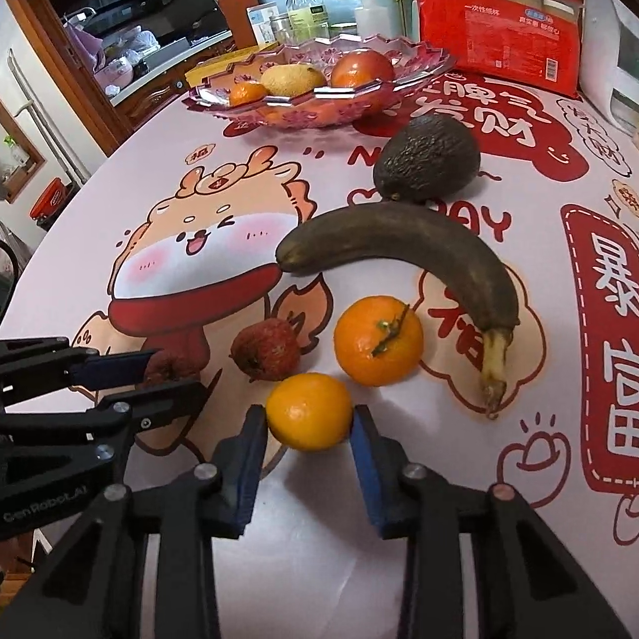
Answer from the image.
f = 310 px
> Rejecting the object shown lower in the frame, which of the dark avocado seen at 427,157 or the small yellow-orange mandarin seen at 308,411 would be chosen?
the dark avocado
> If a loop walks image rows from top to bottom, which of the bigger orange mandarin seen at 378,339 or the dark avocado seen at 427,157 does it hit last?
the bigger orange mandarin
